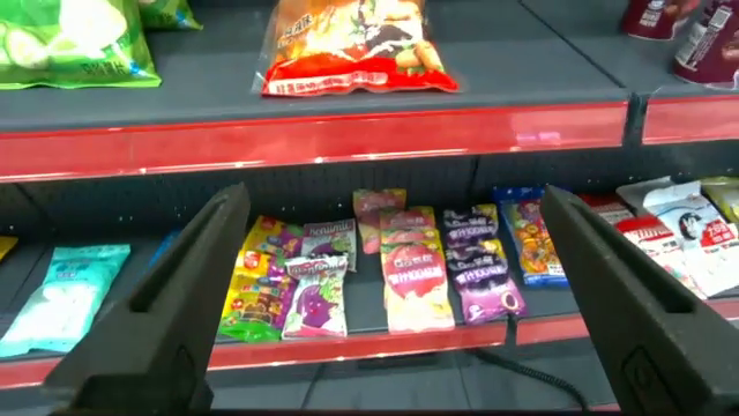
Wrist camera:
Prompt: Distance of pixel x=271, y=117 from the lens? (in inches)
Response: 12.6 inches.

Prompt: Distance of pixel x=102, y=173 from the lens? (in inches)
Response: 12.8 inches.

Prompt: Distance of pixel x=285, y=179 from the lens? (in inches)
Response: 29.8 inches.

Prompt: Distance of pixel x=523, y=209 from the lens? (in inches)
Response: 29.8 inches.

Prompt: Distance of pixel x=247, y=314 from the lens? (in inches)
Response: 24.4 inches.

